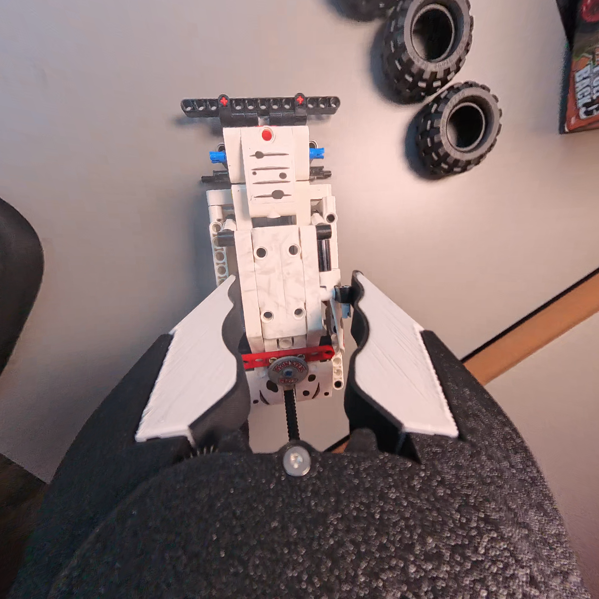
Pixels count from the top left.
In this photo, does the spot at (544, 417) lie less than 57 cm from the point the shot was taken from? Yep
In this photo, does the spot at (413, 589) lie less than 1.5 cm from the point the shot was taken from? Nope
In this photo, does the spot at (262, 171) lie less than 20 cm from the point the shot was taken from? Yep
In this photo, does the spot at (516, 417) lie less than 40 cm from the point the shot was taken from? Yep
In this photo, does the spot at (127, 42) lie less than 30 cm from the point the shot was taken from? Yep
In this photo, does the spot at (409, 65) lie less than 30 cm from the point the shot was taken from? Yep
